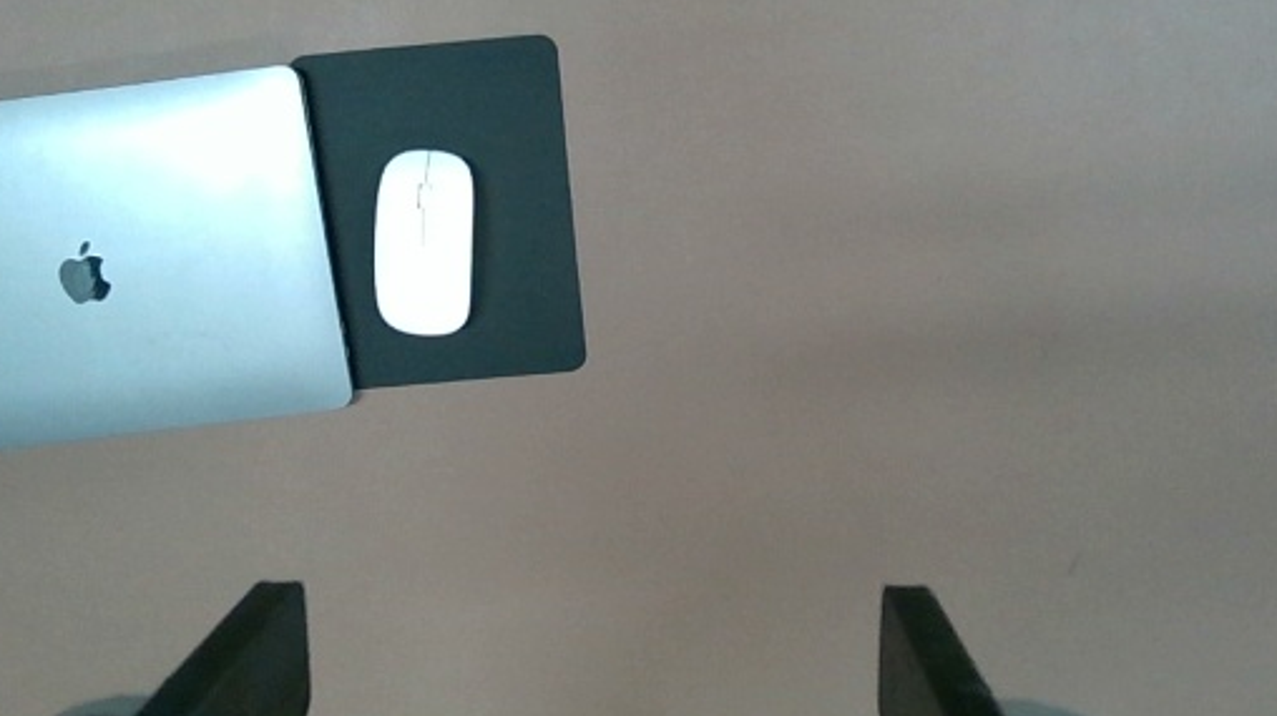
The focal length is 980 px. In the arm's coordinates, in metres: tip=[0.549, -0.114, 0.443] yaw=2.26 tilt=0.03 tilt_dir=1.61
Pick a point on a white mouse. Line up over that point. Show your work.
White mouse: at (426, 187)
Where the gripper would land: (623, 293)
Offset right in the picture ≈ -0.116 m
Offset up in the picture ≈ 0.068 m
Picture right, in the arm's axes = (cos(yaw), sin(yaw)) = (cos(2.26), sin(2.26)) = (-0.636, 0.772)
Picture up, in the arm's axes = (-sin(yaw), cos(yaw)) = (-0.772, -0.636)
Move = offset right * picture right + offset up * picture up = -0.116 * (-0.636, 0.772) + 0.068 * (-0.772, -0.636) = (0.021, -0.133) m
Target = tip + move = (0.549, -0.114) + (0.021, -0.133) = (0.570, -0.247) m
Distance to move = sqrt(0.021^2 + (-0.133)^2) = 0.135 m
Lined up already (within 0.02 m)? 0.135 >= 0.02, so no
